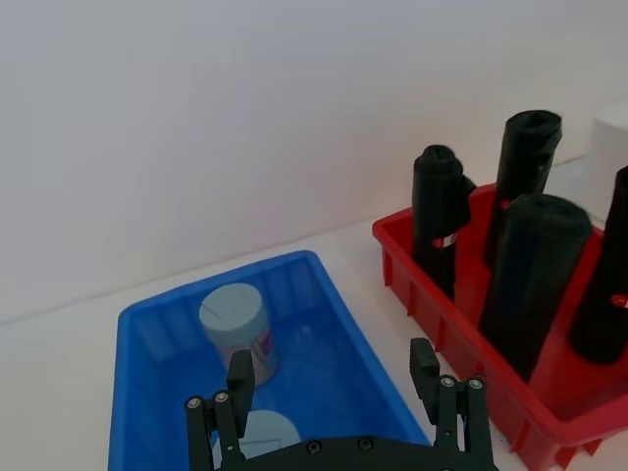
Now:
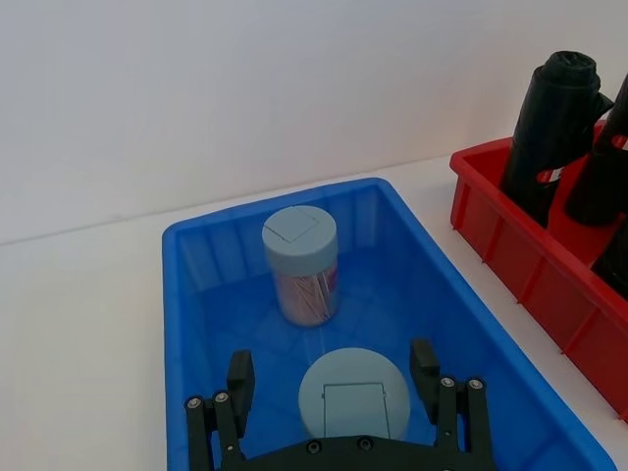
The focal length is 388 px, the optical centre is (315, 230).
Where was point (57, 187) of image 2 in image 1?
[33, 274]
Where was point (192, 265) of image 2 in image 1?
[148, 339]
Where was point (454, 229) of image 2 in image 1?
[386, 285]
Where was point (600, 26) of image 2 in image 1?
[499, 101]
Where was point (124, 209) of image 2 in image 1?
[94, 287]
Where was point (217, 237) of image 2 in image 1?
[168, 314]
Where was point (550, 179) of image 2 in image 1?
[444, 244]
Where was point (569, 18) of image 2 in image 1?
[471, 97]
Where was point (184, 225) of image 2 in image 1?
[139, 306]
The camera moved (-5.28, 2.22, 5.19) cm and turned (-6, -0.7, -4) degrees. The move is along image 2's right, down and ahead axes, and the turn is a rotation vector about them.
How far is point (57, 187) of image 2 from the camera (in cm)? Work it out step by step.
In image 1: (33, 274)
Lens distortion: small
Without the rotation = (33, 274) rotated by (6, 0.7, 4) degrees = (40, 214)
Disparity in y = 214 - 187 = 27 px
Pixels from centre = 214 - 230 = -16 px
Depth = (focal length * move down - pixels from centre * move ahead) / disparity = (388 * 2.22 - (-16) * 5.19) / 27 = (861.36 - (-83.04)) / 27 = 944.4 / 27 = 35.0 cm
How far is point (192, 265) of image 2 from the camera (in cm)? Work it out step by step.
In image 1: (148, 339)
Lens distortion: small
Without the rotation = (148, 339) rotated by (6, 0.7, 4) degrees = (152, 285)
Disparity in x = 152 - 192 = -40 px
Pixels from centre = 152 - 315 = -163 px
Depth = (focal length * move right - pixels from centre * move ahead) / disparity = (388 * (-5.28) - (-163) * 5.19) / (-40) = (-2048.64 - (-845.97)) / (-40) = -1202.67 / (-40) = 30.1 cm
